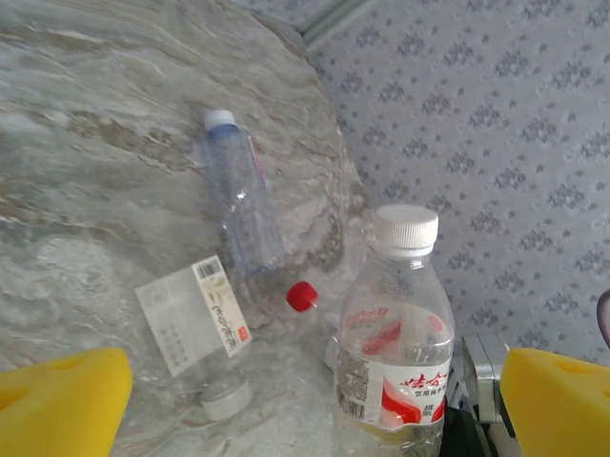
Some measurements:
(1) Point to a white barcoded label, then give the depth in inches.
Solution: 194,318, 13.4 inches
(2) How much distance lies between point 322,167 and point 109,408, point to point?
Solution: approx. 21.5 inches
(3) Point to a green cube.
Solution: not in frame
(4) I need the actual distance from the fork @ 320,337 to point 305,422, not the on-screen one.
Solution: can't see any fork
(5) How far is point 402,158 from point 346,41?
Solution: approx. 10.0 inches
